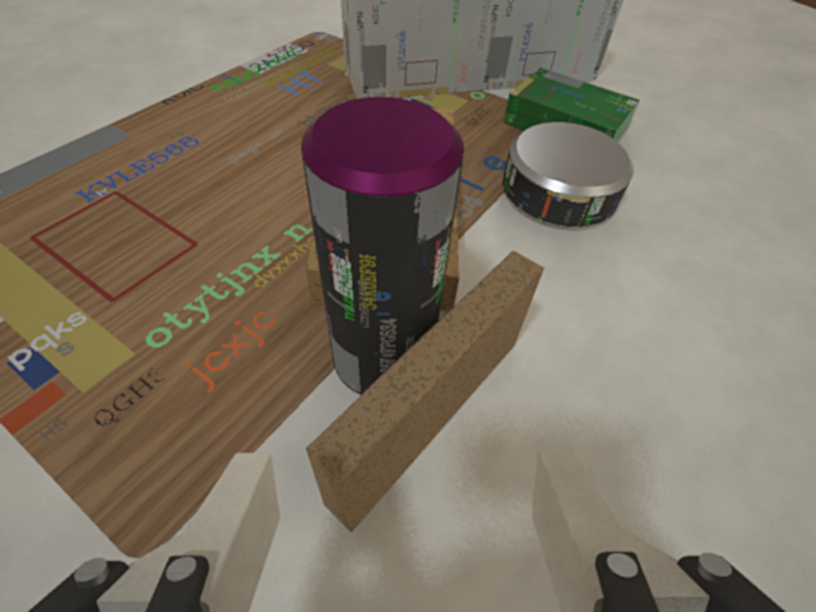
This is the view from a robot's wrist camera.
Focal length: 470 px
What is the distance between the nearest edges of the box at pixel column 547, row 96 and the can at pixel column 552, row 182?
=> 0.019 m
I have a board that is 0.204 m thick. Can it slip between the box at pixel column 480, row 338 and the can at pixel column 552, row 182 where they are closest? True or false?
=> false
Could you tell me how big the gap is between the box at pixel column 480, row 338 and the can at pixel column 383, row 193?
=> 0.005 m
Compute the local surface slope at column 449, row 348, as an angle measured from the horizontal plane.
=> 0 degrees
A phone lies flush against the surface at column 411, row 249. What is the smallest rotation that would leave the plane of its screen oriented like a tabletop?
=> 90 degrees
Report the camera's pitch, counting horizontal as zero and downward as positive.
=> 51 degrees
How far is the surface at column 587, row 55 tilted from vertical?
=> 0 degrees
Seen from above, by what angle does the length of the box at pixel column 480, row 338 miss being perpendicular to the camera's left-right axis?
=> 38 degrees
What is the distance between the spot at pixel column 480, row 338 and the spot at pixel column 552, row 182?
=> 0.159 m
